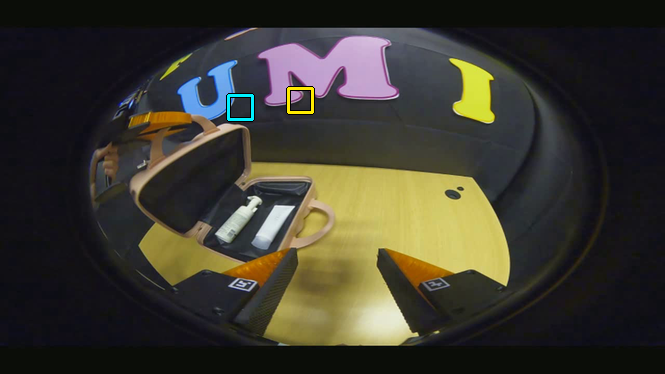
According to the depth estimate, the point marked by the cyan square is 0.367 m from the camera.
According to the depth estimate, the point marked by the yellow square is 0.344 m from the camera.
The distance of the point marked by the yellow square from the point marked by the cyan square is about 0.237 m.
